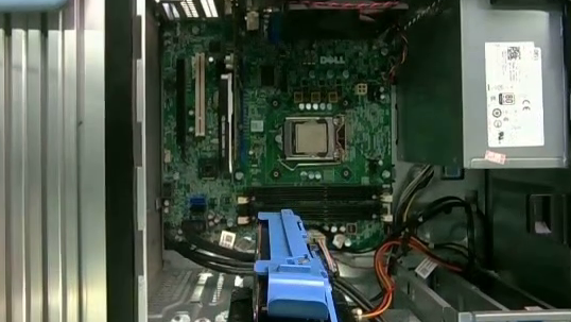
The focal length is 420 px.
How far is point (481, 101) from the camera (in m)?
0.31
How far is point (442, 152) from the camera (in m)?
0.35
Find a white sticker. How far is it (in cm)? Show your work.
Pixel: (513, 63)
Edges: (513, 43), (516, 146)
Size in pixels = √((516 - 513)² + (146 - 43)²) = 103 px
Physical size ≈ 7.7 cm
Depth = focal length · physical size / size in pixels = 420 · 7.7 / 103 = 31.4 cm
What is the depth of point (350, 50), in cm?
44.8
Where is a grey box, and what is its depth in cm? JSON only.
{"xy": [442, 118], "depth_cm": 34.6}
